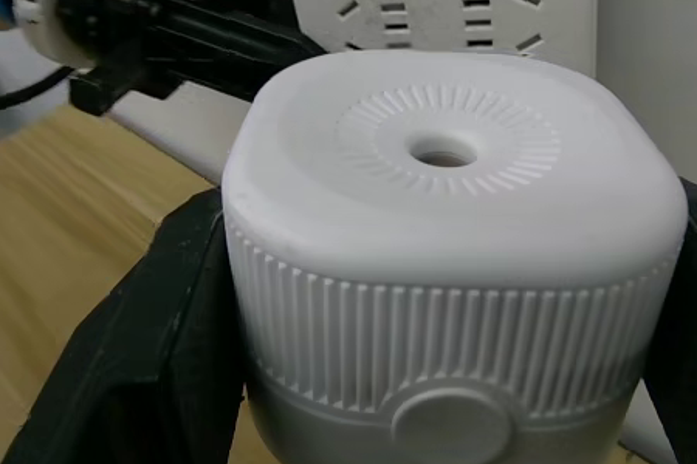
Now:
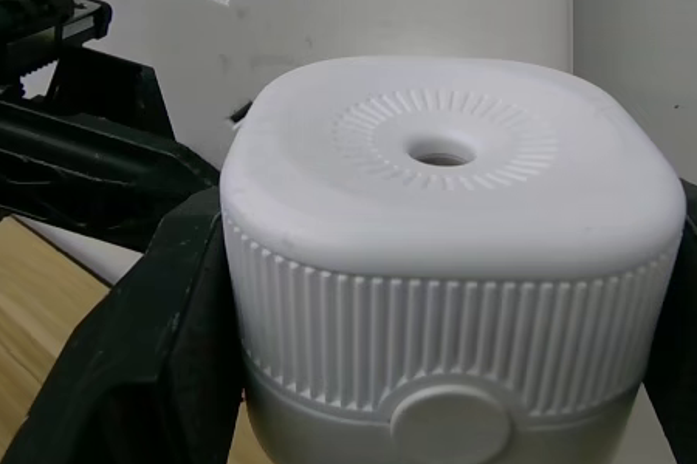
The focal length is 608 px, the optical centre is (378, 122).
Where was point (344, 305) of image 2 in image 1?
moved
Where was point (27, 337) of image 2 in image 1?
[141, 216]
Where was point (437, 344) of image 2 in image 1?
moved
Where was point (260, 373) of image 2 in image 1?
on the gripper
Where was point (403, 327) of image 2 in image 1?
moved
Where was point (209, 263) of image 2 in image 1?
on the gripper
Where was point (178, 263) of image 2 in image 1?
on the gripper
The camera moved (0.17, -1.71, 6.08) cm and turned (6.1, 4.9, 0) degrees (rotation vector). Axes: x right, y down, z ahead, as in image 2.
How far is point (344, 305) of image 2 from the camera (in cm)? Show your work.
In image 1: it moved, so can't triangulate
Depth by eye ≈ 6.1 cm
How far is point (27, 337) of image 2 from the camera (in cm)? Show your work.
In image 1: (141, 216)
Lens distortion: too large to triangulate
Depth by eye ≈ 39.9 cm
